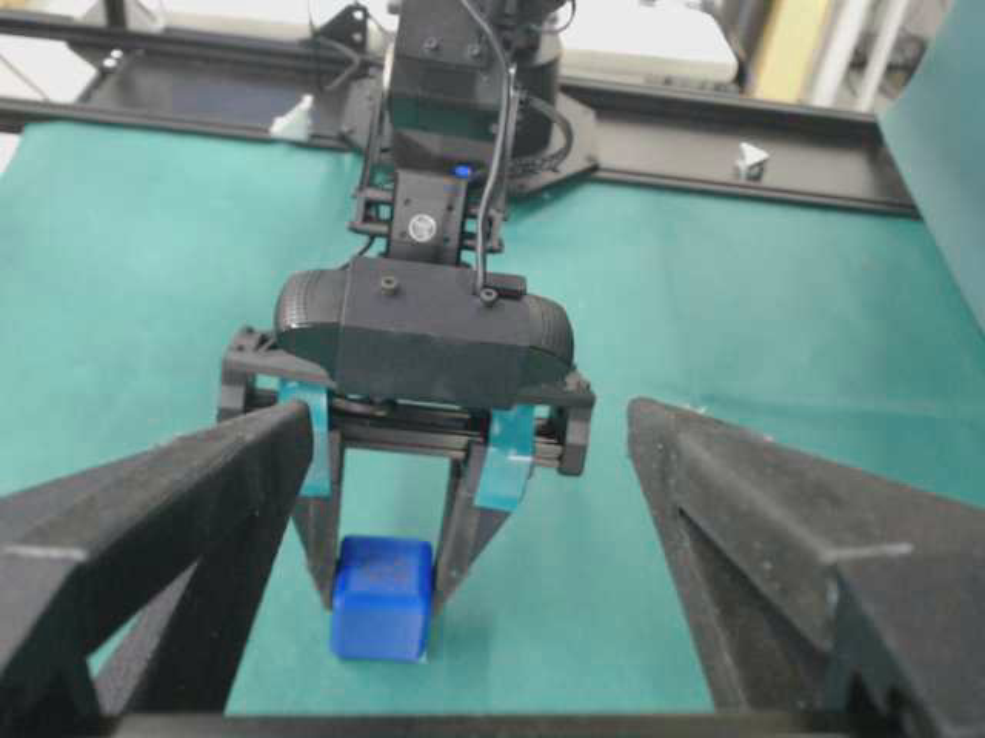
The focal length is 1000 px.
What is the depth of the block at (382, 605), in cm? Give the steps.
Actual span: about 5.5 cm
Edges: (380, 659), (385, 536)
Apparent span = sqrt((385 - 380)^2 + (659 - 536)^2) = 123 px
Depth = focal length * actual span / apparent span = 1000 * 5.5 / 123 = 44.7 cm
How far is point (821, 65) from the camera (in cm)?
211.9
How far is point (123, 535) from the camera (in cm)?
8.9
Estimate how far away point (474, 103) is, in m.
0.339
